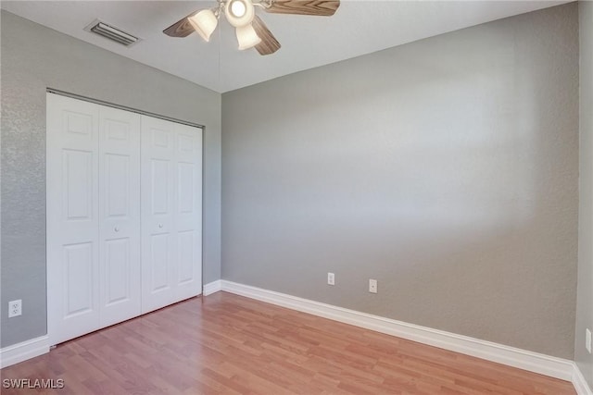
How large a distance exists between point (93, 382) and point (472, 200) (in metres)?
2.86

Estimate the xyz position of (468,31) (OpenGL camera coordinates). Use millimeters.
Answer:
(1297, 1251, -2117)

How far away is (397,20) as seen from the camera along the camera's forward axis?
2051mm

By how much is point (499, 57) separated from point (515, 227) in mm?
1218

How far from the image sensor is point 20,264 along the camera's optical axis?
2010 mm

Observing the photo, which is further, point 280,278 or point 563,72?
point 280,278

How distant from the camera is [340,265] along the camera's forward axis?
2.68m

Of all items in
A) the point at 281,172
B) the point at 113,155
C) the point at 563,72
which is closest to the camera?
the point at 563,72

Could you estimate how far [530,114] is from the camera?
1.93m

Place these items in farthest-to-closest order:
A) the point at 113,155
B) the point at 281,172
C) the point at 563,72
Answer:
the point at 281,172 → the point at 113,155 → the point at 563,72

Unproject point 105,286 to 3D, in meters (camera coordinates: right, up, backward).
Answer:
(-1.70, -0.79, -2.49)

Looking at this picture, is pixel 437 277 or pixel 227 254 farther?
pixel 227 254

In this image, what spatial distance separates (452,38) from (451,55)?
0.13 m

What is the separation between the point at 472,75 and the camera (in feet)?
6.91

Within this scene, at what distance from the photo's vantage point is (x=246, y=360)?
6.64 feet

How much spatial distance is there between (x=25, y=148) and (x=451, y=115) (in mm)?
3169

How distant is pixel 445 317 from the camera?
7.22 ft

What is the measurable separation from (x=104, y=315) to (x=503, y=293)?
323cm

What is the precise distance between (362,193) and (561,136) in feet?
4.56

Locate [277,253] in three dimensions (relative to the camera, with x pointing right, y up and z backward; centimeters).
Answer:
(-21, -61, -307)

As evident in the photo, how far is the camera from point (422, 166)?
228 cm

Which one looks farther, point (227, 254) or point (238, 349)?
point (227, 254)

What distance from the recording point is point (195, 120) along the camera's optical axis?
3.22m
